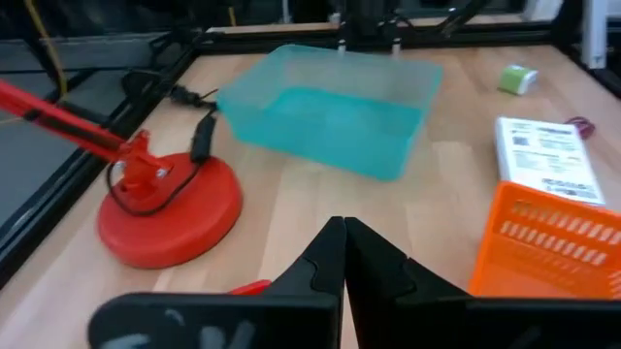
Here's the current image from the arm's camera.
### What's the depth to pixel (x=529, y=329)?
Close to 3.5 centimetres.

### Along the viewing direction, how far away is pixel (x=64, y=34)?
The depth is 311.4 centimetres.

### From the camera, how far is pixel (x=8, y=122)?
About 211.4 centimetres.

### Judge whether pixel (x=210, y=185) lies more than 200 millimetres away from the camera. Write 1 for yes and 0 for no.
1

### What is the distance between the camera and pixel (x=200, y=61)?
About 64.1 centimetres from the camera.

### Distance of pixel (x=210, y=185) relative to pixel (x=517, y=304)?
Around 32.8 centimetres.

